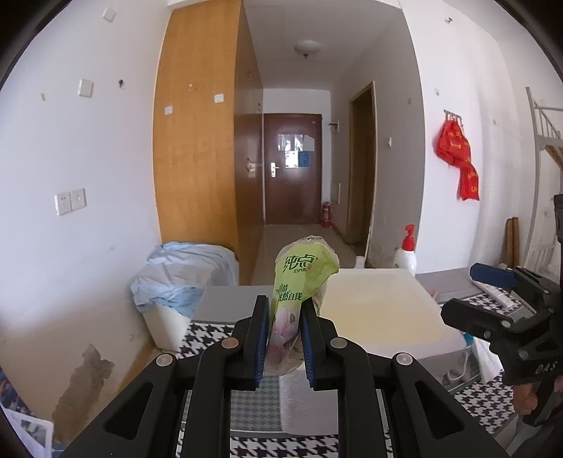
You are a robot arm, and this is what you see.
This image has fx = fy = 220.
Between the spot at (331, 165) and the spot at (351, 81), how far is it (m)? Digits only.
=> 1.66
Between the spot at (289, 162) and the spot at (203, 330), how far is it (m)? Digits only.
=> 3.63
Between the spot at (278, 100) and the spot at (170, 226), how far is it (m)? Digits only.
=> 3.14
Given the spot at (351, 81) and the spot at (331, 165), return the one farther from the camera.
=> spot at (331, 165)
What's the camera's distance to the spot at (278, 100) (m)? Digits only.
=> 3.24
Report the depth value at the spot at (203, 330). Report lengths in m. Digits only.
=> 0.40
